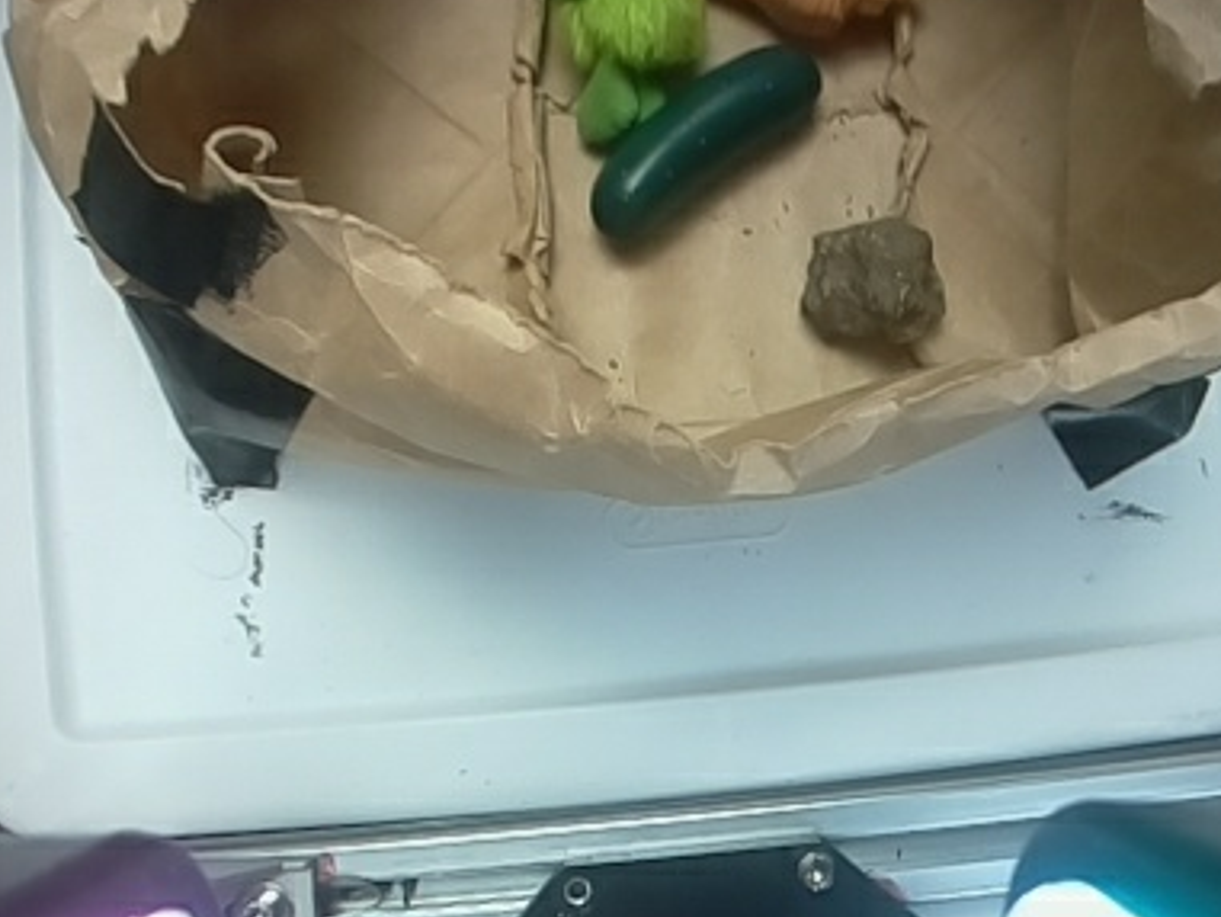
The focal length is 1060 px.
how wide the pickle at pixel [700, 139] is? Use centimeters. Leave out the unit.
2.3

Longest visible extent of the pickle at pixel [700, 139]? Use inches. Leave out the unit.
2.9

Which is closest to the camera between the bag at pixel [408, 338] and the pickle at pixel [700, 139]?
bag

